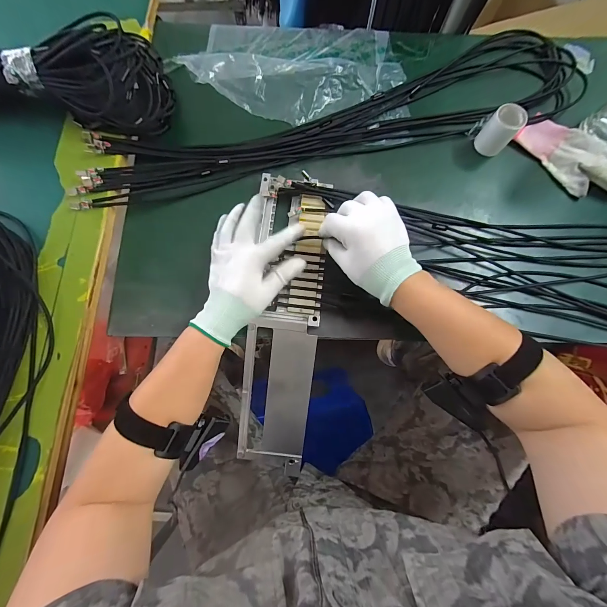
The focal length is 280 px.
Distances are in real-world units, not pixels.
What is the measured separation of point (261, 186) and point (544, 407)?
1.318 feet

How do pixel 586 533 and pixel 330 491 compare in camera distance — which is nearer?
pixel 586 533

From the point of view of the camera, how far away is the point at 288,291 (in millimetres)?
361

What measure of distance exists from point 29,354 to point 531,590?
500mm

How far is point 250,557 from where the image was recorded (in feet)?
0.829

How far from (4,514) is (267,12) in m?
1.471

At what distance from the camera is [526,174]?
0.436 metres

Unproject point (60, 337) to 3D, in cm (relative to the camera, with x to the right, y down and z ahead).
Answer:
(-28.8, 4.0, 33.3)

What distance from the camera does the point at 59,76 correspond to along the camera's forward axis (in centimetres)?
34.5

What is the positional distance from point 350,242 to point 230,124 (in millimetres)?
516

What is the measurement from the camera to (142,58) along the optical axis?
36.5cm

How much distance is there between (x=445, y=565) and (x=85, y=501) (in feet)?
0.989

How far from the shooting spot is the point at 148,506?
0.270 m

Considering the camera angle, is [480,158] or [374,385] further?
[374,385]

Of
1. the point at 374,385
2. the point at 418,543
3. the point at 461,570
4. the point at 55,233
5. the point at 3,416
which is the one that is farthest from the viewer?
the point at 374,385

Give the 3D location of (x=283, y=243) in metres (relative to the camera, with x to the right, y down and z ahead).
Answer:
(-0.024, -0.072, 0.337)

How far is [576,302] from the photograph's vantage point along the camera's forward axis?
0.369m

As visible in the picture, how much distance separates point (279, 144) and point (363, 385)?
768 mm

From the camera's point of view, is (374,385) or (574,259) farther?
(374,385)

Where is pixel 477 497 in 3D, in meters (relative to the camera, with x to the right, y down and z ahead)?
(0.212, 0.236, 0.341)

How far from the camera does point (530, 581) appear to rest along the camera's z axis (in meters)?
0.182

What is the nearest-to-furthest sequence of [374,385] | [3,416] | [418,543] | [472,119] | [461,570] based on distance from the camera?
[461,570], [418,543], [3,416], [472,119], [374,385]

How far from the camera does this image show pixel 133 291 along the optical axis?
0.358 metres
